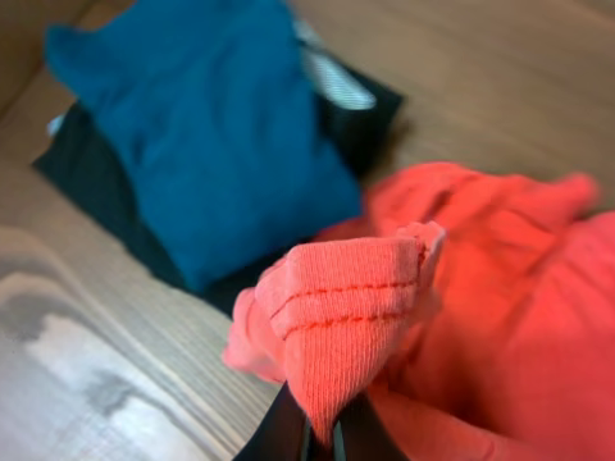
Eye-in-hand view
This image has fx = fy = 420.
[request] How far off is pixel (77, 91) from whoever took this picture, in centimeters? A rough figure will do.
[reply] 35 cm
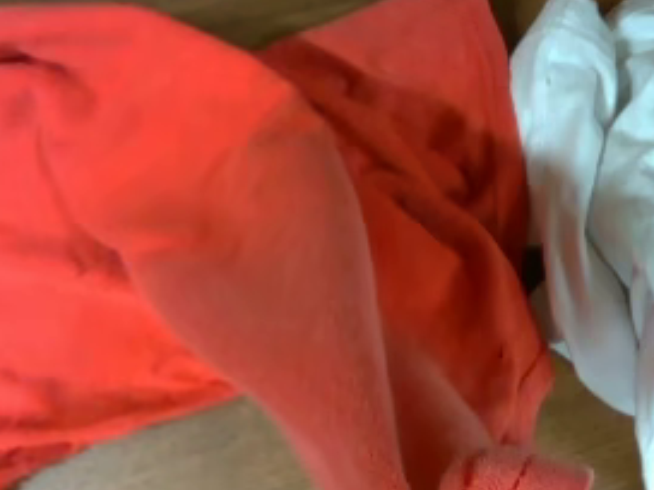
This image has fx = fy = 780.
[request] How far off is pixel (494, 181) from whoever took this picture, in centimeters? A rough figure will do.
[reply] 36 cm
